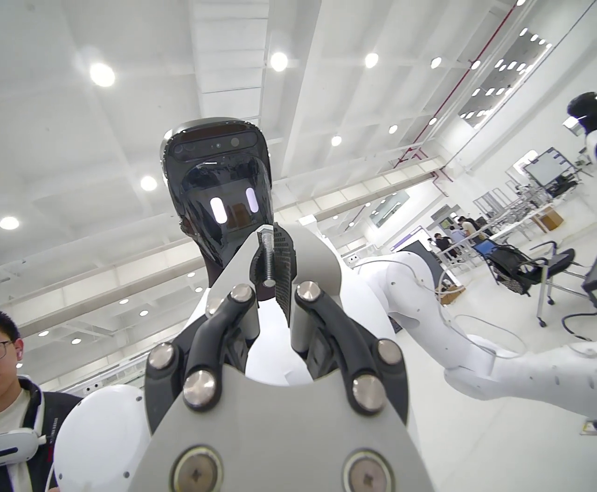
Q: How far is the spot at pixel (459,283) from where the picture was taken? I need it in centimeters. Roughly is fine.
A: 345cm, roughly.
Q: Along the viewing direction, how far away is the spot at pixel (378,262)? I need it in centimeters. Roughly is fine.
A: The depth is 42cm.
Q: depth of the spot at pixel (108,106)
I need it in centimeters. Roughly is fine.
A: Its depth is about 300cm.
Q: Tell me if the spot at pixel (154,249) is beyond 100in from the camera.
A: Yep.
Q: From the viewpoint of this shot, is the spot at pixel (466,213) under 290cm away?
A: Nope.
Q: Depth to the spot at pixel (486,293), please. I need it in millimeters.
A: It's roughly 2846mm from the lens.
